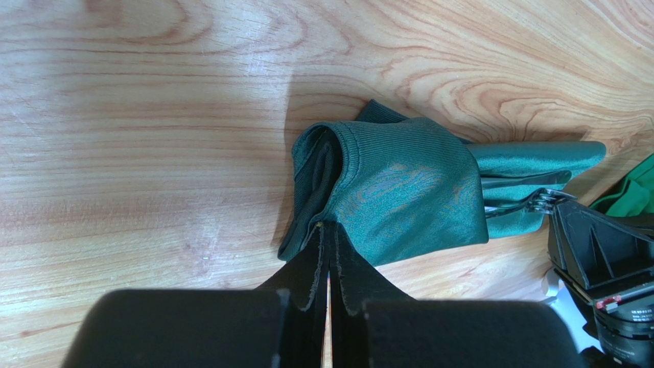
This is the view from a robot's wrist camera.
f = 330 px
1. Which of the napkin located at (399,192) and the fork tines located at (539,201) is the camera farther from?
The fork tines
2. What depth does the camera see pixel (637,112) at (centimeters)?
Roughly 28.0 centimeters
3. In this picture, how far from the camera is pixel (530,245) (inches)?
Roughly 15.1 inches
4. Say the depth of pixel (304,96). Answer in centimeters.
Roughly 12.1 centimeters
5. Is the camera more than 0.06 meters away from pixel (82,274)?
Yes
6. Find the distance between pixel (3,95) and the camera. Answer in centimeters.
Roughly 8.1 centimeters
